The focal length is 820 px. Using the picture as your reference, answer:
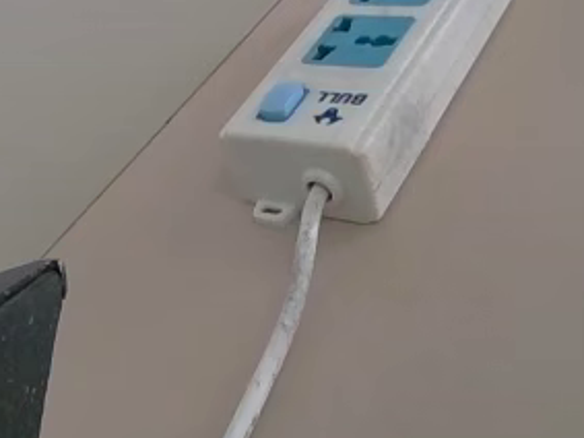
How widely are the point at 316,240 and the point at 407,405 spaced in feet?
0.240

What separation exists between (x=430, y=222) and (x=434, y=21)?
73 mm

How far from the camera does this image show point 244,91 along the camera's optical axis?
1.144ft

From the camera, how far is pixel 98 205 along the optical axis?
320 millimetres

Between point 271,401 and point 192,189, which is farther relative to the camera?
point 192,189

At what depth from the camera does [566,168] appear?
26.5 centimetres

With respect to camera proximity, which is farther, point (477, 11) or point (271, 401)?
point (477, 11)

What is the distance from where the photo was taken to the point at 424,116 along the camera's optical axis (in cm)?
28.3

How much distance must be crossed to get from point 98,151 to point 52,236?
0.163 ft

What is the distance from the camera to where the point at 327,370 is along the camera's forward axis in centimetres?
23.2

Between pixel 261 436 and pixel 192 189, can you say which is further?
pixel 192 189

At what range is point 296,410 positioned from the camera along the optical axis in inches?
8.83

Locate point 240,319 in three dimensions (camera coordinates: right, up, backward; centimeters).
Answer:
(-1.6, -3.2, -25.5)

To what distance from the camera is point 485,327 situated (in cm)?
22.9

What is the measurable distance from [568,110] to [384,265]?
0.089m

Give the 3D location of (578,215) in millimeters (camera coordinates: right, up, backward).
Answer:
(86, 1, -250)

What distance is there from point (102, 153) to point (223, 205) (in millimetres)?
75

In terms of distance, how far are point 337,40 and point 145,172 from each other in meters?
0.094

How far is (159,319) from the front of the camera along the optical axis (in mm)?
264

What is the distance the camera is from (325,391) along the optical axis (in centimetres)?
22.7

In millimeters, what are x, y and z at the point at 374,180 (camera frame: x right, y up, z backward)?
(26, 12, -258)
